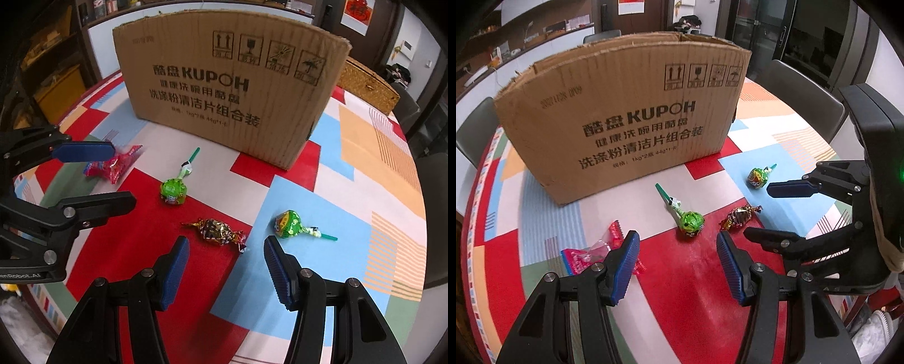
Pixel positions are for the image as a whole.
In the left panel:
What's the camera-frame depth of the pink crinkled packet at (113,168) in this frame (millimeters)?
about 156 mm

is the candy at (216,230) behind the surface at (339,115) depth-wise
no

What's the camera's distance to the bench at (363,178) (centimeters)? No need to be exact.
about 19 cm

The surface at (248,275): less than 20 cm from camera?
yes

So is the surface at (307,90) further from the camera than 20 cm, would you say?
no

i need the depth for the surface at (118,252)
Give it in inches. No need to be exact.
about 5 in

